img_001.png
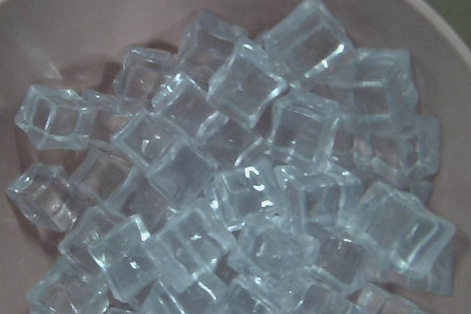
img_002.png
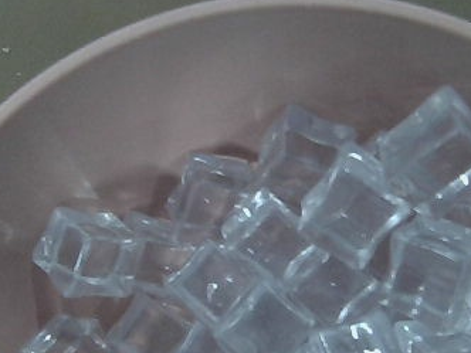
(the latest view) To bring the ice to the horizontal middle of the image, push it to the left.
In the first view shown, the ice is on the left.
